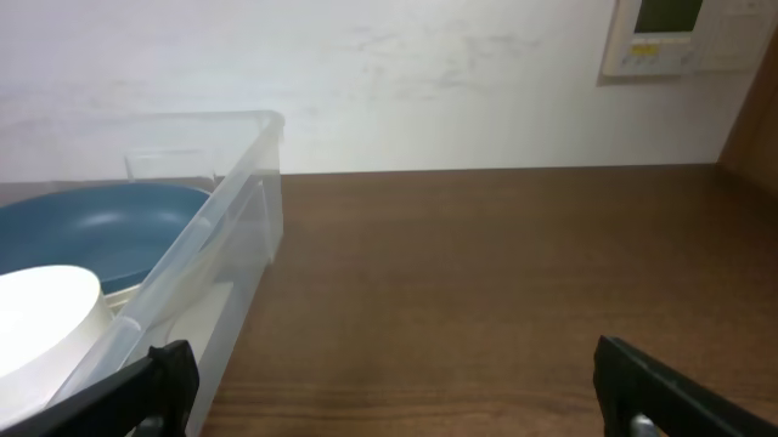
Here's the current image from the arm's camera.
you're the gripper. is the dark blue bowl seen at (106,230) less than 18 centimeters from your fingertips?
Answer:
No.
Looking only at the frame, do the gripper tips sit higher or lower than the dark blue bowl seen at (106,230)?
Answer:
Lower.
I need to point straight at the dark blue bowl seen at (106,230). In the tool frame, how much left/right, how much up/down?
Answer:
29.3 centimeters to the left and 11.0 centimeters down.
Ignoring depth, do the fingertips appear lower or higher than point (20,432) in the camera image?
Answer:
Higher.
